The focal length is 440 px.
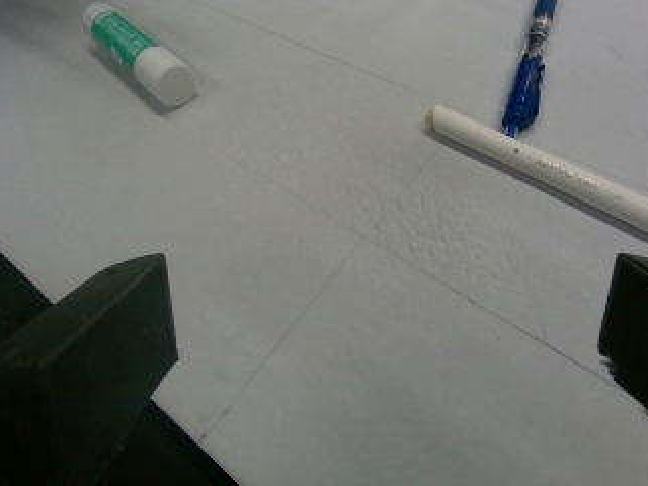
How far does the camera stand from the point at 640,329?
0.080m

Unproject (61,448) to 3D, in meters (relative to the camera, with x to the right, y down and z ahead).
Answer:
(-0.034, 0.027, 0.059)

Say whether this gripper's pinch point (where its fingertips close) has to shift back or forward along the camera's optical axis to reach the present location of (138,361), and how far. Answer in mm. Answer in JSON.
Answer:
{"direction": "back", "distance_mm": 34}

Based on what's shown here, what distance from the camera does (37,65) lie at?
0.303 metres

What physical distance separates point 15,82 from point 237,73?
15.3 cm

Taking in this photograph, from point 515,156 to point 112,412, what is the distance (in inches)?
7.67

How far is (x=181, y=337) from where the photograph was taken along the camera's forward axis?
0.635ft

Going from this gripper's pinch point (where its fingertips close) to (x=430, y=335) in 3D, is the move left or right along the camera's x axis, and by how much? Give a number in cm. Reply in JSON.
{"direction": "right", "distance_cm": 2.9}

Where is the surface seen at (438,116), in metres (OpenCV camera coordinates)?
(0.058, -0.064, 0.221)

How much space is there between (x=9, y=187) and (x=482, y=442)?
0.271 m

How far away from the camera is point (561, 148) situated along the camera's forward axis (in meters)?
0.213

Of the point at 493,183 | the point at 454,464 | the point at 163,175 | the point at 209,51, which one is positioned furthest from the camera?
the point at 209,51

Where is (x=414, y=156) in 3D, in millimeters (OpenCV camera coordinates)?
(46, -44, 223)

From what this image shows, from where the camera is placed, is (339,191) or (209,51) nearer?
(339,191)

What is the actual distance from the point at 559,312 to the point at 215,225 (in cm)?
16.0

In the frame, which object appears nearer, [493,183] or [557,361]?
[557,361]

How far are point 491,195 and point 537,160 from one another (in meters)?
0.026

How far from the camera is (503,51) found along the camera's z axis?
25.2 centimetres

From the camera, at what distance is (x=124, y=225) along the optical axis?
227 millimetres

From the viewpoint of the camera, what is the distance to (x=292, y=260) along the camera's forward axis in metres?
0.204

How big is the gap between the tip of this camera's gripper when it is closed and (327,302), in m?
0.083

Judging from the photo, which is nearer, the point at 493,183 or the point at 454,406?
the point at 454,406

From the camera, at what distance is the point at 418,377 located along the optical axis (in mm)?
171

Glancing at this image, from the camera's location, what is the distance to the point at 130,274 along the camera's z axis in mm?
81

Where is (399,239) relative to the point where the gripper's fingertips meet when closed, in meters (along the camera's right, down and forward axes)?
(0.021, -0.008, 0.089)

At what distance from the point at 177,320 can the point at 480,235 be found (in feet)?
0.462

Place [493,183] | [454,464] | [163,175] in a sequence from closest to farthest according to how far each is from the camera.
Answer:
1. [454,464]
2. [493,183]
3. [163,175]
